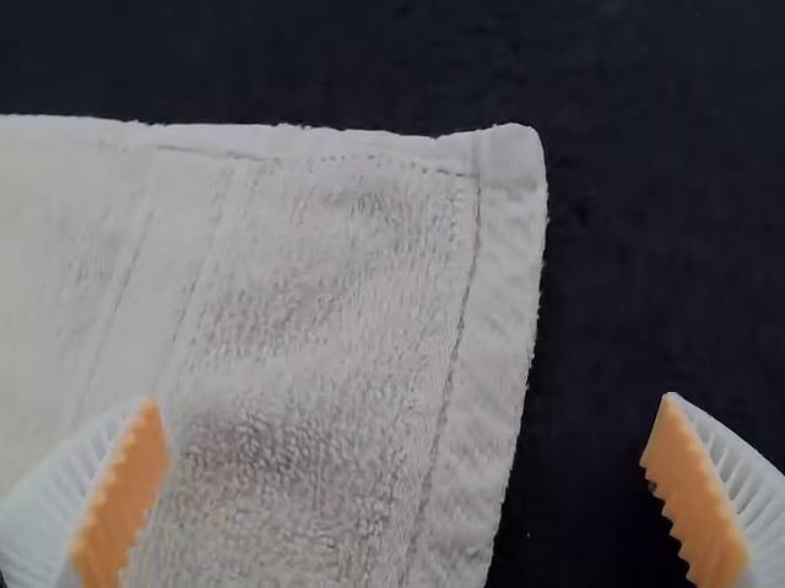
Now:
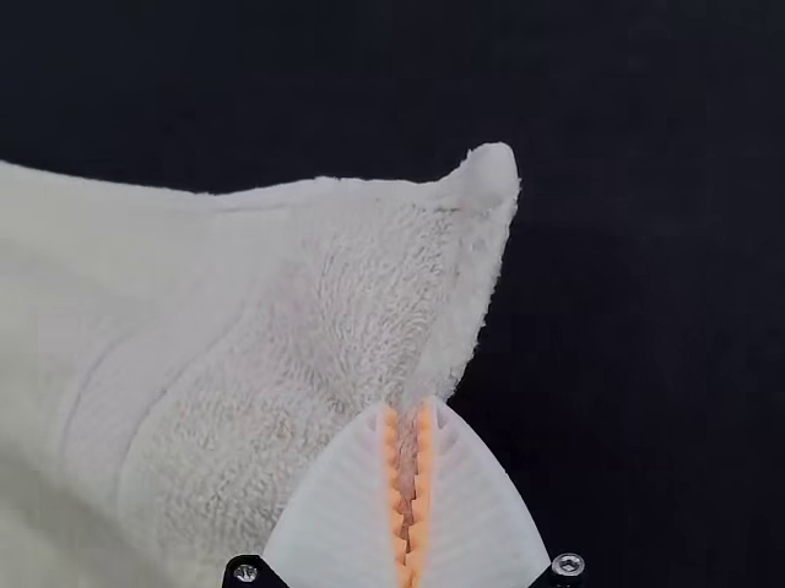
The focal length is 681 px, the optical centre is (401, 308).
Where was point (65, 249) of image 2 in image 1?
out of view
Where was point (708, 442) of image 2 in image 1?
out of view
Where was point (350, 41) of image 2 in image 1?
[148, 107]
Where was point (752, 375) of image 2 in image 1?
out of view
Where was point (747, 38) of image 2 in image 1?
[750, 59]
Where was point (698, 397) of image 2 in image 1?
out of view
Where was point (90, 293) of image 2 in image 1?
out of view
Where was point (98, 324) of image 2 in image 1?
out of view
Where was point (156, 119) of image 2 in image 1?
out of view
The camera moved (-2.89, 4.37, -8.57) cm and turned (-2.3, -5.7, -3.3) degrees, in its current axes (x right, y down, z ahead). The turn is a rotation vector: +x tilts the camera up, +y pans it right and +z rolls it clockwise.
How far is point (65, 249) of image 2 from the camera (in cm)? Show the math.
In image 1: out of view, so can't triangulate
Estimated depth ≈ 24.7 cm
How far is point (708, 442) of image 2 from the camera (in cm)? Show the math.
In image 1: out of view, so can't triangulate
Estimated depth ≈ 17.4 cm
